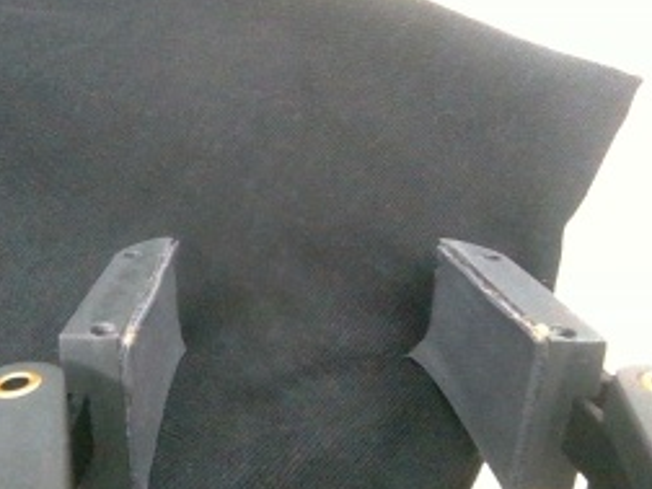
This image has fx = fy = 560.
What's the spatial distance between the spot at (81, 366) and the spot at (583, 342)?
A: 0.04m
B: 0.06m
B: 0.06m
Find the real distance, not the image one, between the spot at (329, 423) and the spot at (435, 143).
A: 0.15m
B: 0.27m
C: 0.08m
C: 0.08m
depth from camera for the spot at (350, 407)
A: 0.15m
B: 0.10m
B: 0.10m
